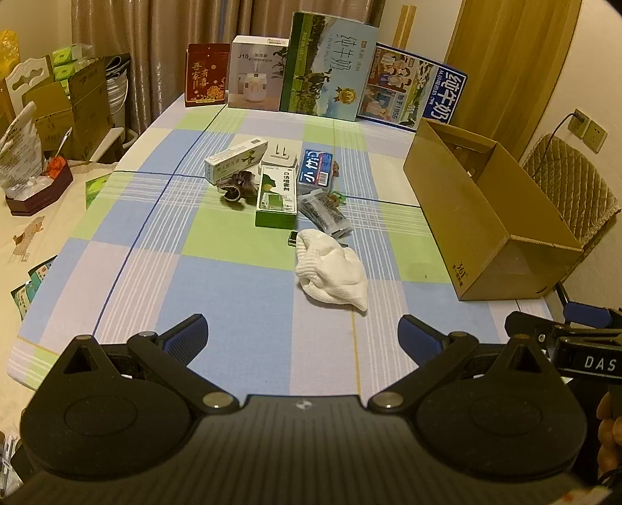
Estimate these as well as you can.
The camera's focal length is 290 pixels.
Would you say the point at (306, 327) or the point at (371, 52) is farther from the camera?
the point at (371, 52)
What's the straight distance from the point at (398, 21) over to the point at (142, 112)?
145.2 cm
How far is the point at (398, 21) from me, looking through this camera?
90.0 cm
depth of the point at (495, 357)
7.5 cm
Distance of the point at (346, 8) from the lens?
112.2 cm
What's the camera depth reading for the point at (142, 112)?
139.9 cm
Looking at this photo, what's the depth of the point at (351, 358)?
28.7 cm
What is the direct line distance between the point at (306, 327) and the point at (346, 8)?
157.1 cm
